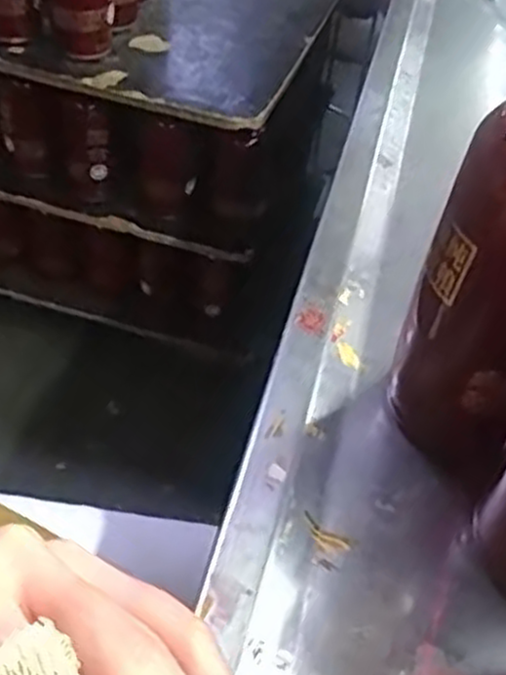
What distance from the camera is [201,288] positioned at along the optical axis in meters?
1.224

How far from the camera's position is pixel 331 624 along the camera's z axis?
0.317 m

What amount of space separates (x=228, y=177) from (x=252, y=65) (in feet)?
0.519

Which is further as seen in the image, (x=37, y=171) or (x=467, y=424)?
(x=37, y=171)

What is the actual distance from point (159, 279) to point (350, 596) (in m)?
0.959

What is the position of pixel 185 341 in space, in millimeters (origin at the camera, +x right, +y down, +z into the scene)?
(-112, 8, 1266)

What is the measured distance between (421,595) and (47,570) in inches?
7.19

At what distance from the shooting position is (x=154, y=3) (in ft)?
3.931

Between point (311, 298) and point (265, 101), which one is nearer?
point (311, 298)

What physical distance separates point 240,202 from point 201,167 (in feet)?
0.250

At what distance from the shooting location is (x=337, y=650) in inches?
12.24

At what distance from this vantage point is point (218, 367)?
1.257m

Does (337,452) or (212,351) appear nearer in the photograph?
(337,452)

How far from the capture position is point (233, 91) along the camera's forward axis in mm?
987

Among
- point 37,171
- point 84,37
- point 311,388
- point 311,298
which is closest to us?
point 311,388

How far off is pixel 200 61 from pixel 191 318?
0.398 metres

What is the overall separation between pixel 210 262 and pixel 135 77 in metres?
0.304

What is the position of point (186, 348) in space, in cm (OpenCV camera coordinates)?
(-11.0, 1.9, 126.8)

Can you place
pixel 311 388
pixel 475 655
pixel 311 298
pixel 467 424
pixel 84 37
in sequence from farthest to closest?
pixel 84 37
pixel 311 298
pixel 311 388
pixel 467 424
pixel 475 655

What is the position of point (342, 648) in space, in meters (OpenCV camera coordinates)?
(0.037, 0.127, 0.311)

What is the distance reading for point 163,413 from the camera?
1292 millimetres

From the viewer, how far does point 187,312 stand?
125.0 cm

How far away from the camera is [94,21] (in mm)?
994
